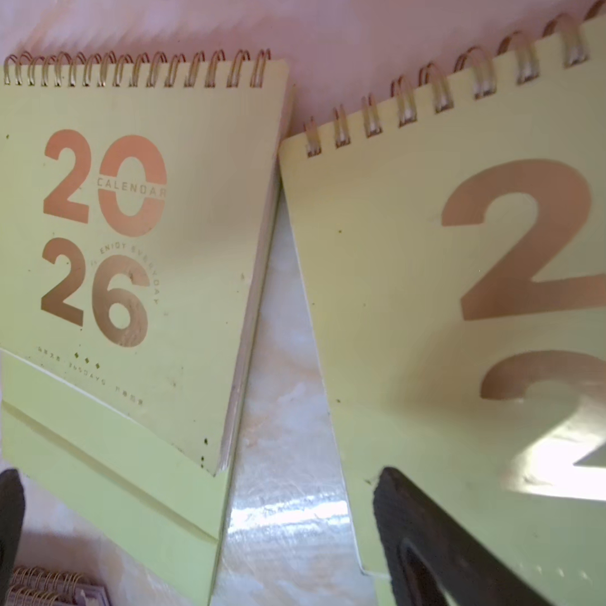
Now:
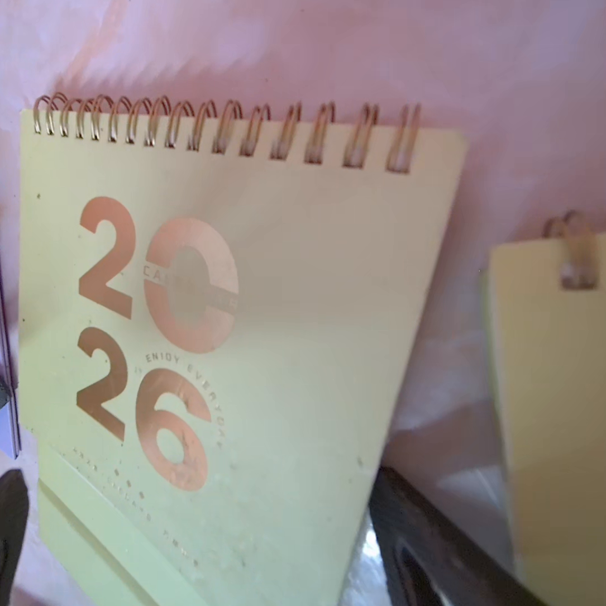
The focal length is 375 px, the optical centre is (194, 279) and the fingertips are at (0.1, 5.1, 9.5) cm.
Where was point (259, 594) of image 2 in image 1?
[186, 401]
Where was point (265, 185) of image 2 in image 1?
[182, 104]
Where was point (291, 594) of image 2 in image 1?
[206, 396]
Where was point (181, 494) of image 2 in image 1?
[128, 351]
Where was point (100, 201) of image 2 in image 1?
[62, 133]
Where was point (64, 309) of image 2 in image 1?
[30, 228]
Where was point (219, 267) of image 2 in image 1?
[153, 167]
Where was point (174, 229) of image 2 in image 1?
[120, 146]
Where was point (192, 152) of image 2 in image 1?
[132, 88]
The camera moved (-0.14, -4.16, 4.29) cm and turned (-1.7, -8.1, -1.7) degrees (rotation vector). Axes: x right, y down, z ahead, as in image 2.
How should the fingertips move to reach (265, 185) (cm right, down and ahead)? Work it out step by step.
Same point in image 1: (182, 104)
Lens distortion: small, but non-square pixels can throw off triangulation
Depth ~ 9.2 cm
Right of the camera ~ 1.7 cm
Down from the camera ~ -2.1 cm
From the fingertips = (right, down, depth) - fingertips = (1.7, -2.1, 9.2) - (0.1, 5.1, 9.5) = (1.6, -7.2, -0.3) cm
Between the fingers? no
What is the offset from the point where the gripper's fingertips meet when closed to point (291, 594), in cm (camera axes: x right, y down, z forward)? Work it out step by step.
Same point in image 1: (206, 396)
Lens distortion: small
Corrected for the turn = (206, 396) rotated by (1.7, 8.1, 1.7) degrees = (256, 387)
Disparity in y = 387 - 594 = -207 px
Pixels from centre = 387 - 279 = 108 px
Depth = (focal length * move down - pixels from centre * move ahead) / disparity = (375 * (-4.16) - 108 * 4.29) / (-207) = (-1560 - 463.32) / (-207) = -2023.32 / (-207) = 9.8 cm
Right of the camera ~ 2.5 cm
Down from the camera ~ 7.7 cm
From the fingertips = (right, down, depth) - fingertips = (2.5, 7.7, 9.8) - (0.1, 5.1, 9.5) = (2.4, 2.6, 0.3) cm
Between the fingers? no
